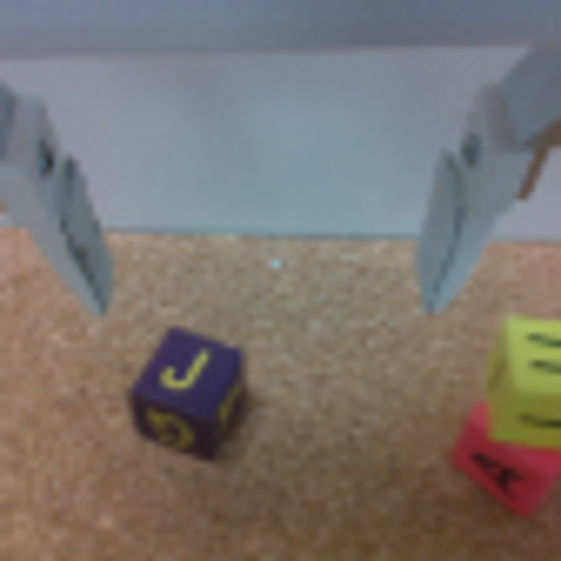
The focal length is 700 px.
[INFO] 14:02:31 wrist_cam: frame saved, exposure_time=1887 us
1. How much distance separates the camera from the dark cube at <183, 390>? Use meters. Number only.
0.271
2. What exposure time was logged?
The logged exposure time was 1887 us.
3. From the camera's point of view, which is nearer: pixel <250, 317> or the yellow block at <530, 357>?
yellow block at <530, 357>
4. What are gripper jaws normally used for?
They are used for grasping and holding objects.
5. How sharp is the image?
Blurry and low resolution.
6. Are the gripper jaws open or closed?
The gripper jaws are open.
